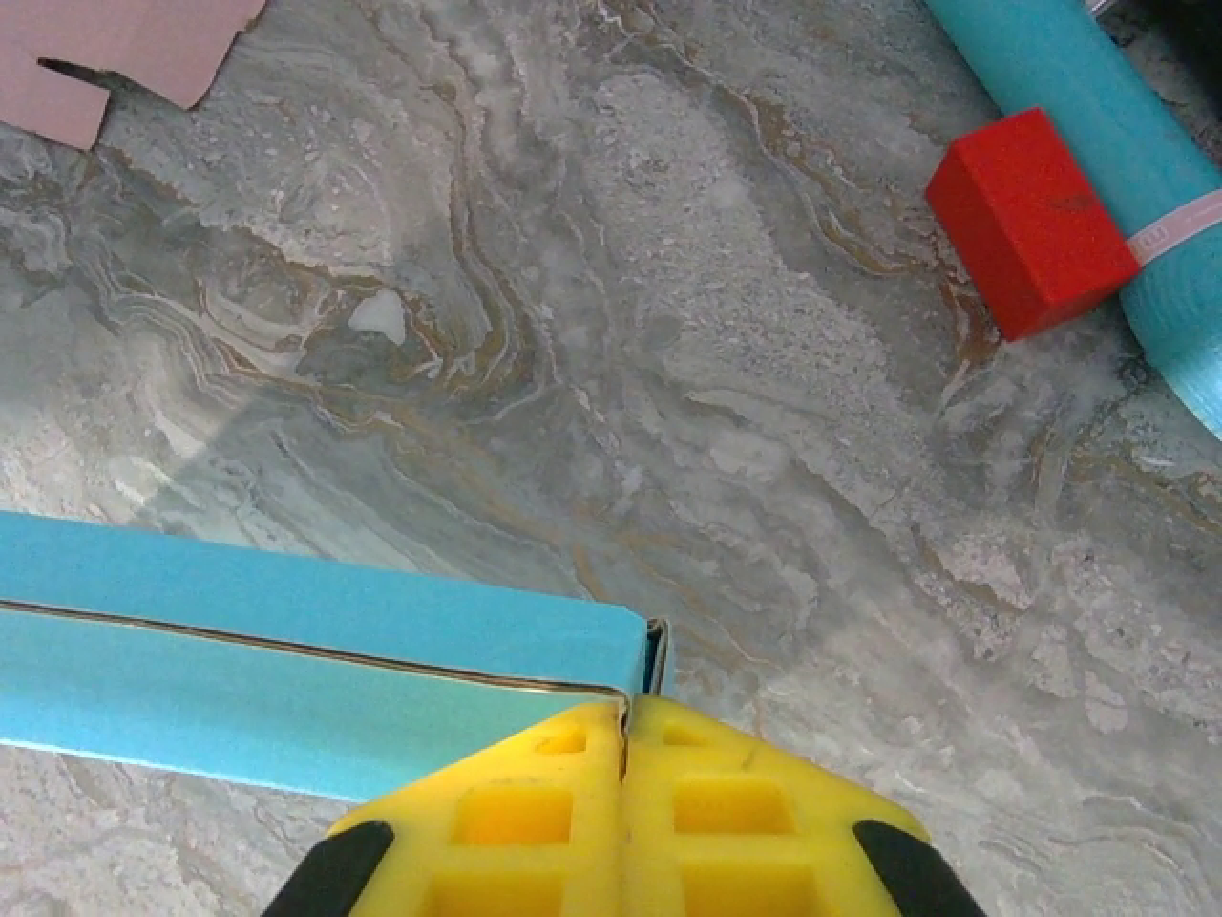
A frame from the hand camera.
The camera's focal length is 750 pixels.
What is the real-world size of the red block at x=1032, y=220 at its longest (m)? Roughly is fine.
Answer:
0.06 metres
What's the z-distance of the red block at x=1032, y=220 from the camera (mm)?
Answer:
216 millimetres
